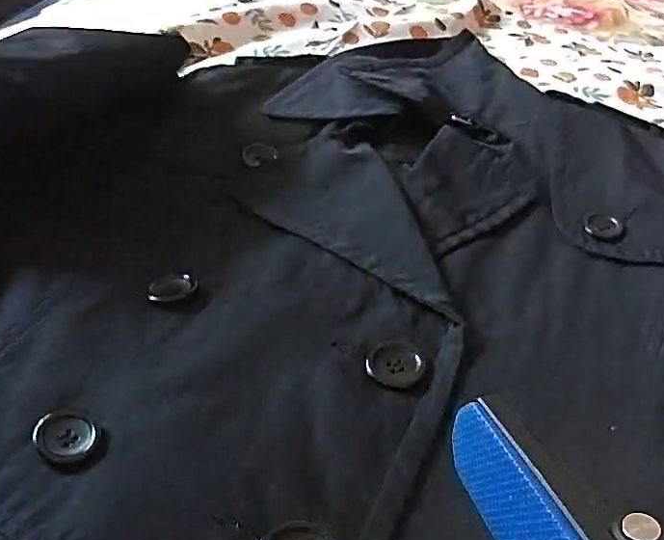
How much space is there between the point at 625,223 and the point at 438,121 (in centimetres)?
14.5

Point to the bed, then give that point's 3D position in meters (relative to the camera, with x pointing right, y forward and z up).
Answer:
(642, 27), at (0.448, 0.695, 0.315)

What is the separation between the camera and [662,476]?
18.0 centimetres

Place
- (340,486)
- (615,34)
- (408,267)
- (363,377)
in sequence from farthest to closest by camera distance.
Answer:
(615,34), (408,267), (363,377), (340,486)

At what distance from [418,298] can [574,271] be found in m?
0.086

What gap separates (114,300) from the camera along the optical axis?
0.244 m

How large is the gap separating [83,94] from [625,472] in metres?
0.329

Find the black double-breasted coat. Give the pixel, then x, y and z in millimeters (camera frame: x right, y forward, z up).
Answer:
[256, 345], at (-29, 231, -30)

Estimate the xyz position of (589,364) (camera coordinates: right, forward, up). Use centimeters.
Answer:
(10.7, 22.7, -3.9)

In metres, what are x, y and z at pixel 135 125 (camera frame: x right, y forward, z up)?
(-0.124, 0.356, 0.092)

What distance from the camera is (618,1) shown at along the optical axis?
31.40 inches

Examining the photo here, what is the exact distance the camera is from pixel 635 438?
0.635 feet

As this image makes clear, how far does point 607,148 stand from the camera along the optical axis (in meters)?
0.348

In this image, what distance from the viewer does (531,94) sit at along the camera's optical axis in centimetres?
40.9

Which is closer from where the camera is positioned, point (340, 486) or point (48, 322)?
point (340, 486)

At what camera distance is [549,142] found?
364 millimetres

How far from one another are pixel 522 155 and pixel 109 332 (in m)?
0.265

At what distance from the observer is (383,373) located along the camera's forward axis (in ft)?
0.737

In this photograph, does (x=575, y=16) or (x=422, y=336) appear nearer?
(x=422, y=336)
